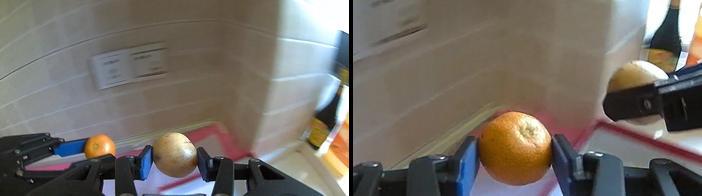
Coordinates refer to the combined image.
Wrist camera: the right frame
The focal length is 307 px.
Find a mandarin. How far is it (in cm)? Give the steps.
Pixel: (516, 147)
Opposite edges: (512, 110), (517, 186)
Span in pixels = sqrt((517 - 512)^2 + (186 - 110)^2) = 76 px
Physical span ≈ 3.5 cm
Depth = focal length * physical span / span in pixels = 307 * 3.5 / 76 = 14.1 cm
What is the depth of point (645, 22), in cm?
55.8
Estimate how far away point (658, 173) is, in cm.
8.4
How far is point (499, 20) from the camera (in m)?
0.486
